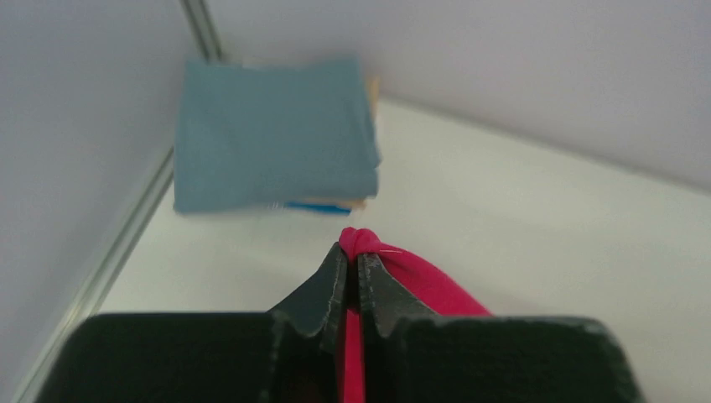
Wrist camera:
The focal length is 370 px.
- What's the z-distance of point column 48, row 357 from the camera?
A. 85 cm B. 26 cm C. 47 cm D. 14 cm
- C
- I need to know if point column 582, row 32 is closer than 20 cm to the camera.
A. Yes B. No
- B
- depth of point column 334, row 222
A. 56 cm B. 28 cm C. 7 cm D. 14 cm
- A
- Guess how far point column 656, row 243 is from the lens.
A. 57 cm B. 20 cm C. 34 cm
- A
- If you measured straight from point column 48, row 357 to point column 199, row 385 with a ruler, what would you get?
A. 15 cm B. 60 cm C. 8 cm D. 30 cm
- B
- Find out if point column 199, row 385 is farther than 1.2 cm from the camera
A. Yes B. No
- A
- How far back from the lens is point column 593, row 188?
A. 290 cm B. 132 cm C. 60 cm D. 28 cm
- C
